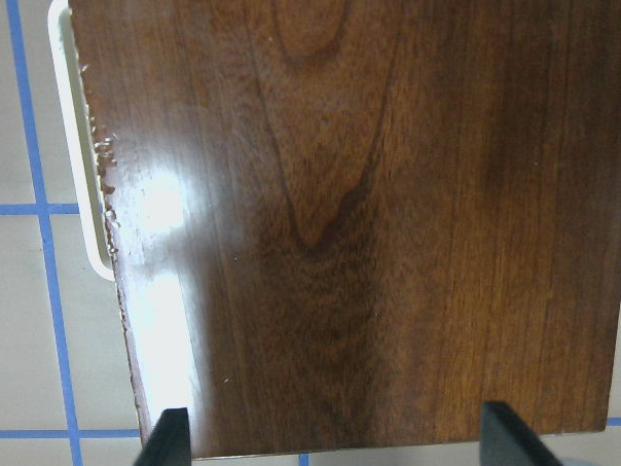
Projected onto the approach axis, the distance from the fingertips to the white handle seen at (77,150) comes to 13.2 centimeters.
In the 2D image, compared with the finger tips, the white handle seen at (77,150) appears higher.
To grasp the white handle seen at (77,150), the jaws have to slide left.
